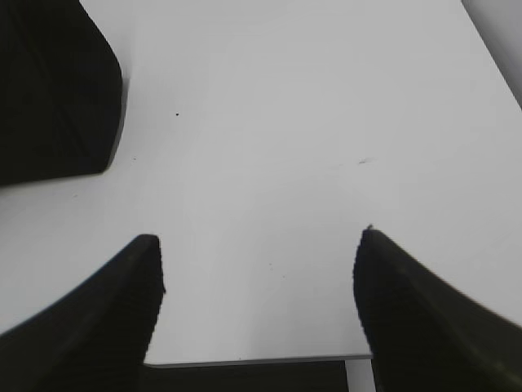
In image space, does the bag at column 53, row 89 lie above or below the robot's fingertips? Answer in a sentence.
The bag at column 53, row 89 appears above the robot's fingertips in the camera image.

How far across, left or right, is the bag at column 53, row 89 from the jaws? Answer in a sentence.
The lateral offset of the bag at column 53, row 89 from the gripper fingertips is 17 cm left.

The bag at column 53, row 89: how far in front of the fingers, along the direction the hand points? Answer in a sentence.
The remaining forward travel before the fingers are even with the bag at column 53, row 89 is 26 cm.

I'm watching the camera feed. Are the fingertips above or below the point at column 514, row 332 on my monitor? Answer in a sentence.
The fingertips appear above the point at column 514, row 332 in the image.

